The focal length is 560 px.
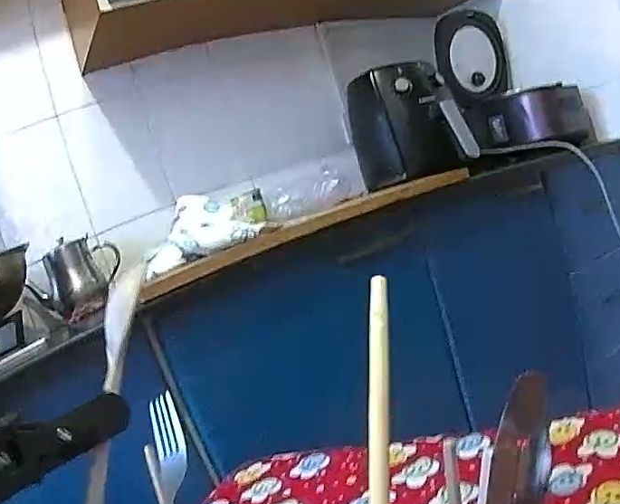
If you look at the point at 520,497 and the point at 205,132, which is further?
the point at 205,132

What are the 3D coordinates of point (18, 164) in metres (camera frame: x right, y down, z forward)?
(-0.634, -0.227, 1.097)

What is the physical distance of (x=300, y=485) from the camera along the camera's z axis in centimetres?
48.3

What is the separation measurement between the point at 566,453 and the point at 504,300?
676 mm

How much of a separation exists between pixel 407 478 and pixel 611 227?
106.9 centimetres

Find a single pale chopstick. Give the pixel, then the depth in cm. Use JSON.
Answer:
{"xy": [376, 401], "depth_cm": 13.7}

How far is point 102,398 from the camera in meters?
0.227

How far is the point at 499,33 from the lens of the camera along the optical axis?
4.827ft

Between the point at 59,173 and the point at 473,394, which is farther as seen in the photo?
the point at 59,173

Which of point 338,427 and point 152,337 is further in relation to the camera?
point 338,427

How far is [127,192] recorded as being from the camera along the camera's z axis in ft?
3.954

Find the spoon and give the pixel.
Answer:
(114, 347)

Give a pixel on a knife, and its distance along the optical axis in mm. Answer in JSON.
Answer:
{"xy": [519, 491], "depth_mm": 168}

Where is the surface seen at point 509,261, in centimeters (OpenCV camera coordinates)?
(38.5, 0.9, 104.0)

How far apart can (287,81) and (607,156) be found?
0.828 m

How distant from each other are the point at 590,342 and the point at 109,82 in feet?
4.157

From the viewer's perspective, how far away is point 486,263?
101.1cm

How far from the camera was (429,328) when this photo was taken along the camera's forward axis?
36.66 inches

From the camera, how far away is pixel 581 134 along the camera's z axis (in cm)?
127.3

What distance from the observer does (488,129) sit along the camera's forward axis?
132.7cm
